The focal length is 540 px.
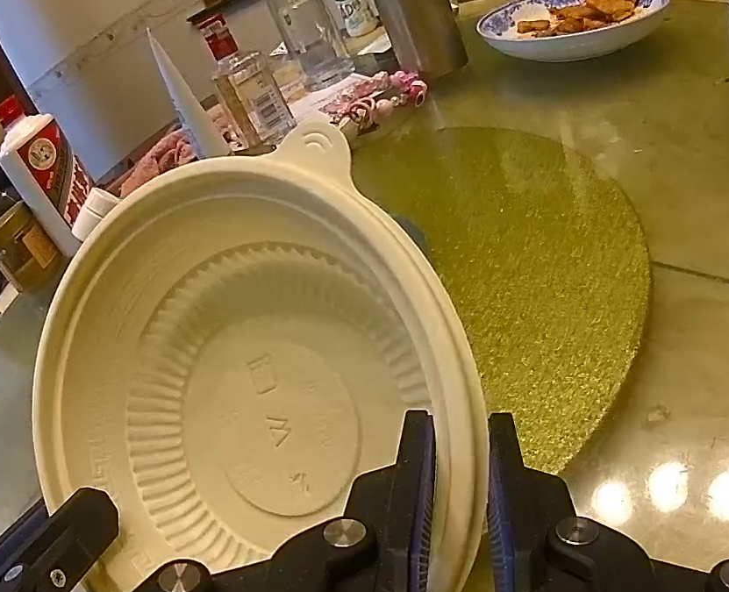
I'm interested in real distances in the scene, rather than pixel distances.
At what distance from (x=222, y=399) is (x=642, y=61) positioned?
1.364ft

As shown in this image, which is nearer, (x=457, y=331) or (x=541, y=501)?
(x=541, y=501)

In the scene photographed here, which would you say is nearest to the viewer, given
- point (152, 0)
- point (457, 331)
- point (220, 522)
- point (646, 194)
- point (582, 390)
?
point (457, 331)

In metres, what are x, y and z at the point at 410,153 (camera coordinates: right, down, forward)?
(0.031, -0.102, 0.378)

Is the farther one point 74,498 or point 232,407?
point 232,407

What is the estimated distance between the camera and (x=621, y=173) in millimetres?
292

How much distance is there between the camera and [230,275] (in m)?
0.17

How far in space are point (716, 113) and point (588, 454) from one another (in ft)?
0.88

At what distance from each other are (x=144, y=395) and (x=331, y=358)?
0.07m

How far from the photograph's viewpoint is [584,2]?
0.46 meters

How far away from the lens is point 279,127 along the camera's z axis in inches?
19.02

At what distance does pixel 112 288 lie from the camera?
0.545 feet

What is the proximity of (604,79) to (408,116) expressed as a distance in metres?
0.17

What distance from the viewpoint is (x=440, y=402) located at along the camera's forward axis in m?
0.11

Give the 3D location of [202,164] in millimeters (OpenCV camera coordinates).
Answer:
(-46, -36, 144)

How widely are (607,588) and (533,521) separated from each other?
0.067 ft

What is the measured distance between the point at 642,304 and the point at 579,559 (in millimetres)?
165

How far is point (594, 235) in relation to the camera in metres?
0.25

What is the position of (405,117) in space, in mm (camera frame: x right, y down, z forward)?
(31, -147, 429)

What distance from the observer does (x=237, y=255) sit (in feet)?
0.55

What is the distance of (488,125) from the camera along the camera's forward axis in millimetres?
376

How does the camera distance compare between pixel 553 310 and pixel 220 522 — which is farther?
pixel 553 310

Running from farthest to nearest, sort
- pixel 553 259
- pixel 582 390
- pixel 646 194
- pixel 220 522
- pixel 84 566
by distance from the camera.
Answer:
1. pixel 646 194
2. pixel 553 259
3. pixel 582 390
4. pixel 220 522
5. pixel 84 566
